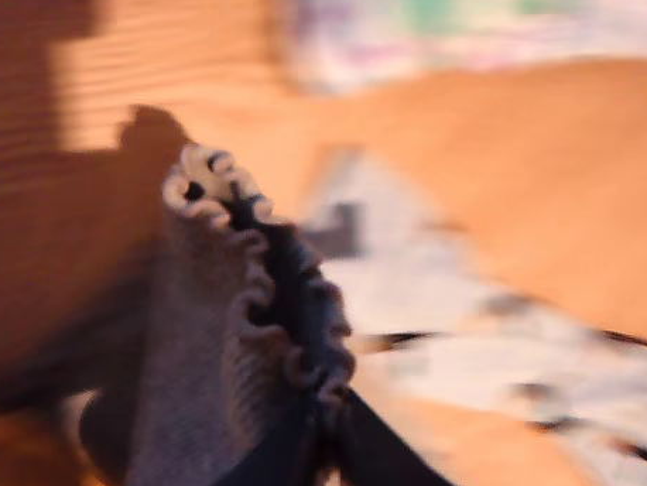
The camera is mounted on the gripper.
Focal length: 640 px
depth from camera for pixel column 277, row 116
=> Looks like 9.0 inches.
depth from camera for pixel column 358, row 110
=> Looks like 9.5 inches.
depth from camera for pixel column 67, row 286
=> Looks like 7.9 inches.
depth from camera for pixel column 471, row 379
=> Looks like 9.8 inches.
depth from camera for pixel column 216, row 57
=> Looks like 8.7 inches.
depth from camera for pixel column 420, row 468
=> Looks like 3.8 inches.
